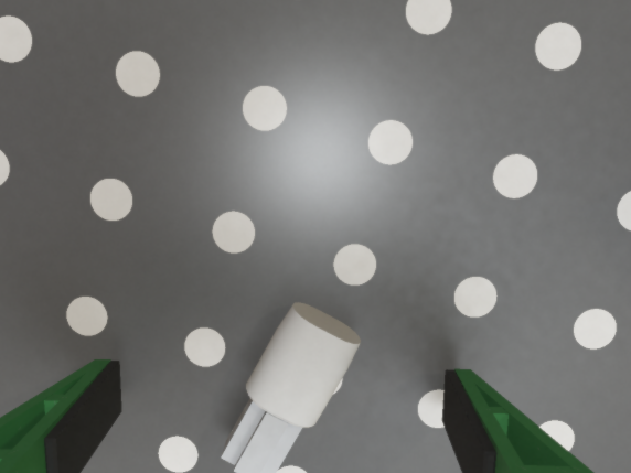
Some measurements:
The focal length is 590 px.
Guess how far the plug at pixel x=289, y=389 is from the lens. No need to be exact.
Roughly 12 cm.
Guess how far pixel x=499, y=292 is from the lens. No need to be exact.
Roughly 13 cm.
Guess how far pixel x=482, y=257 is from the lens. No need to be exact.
Roughly 12 cm.
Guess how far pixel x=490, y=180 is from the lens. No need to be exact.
Roughly 12 cm.
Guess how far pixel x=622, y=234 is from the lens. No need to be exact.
Roughly 12 cm.
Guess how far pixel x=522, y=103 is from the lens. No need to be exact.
Roughly 12 cm.
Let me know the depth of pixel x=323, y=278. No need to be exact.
Roughly 13 cm.
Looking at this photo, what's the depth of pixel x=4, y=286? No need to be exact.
Roughly 13 cm.
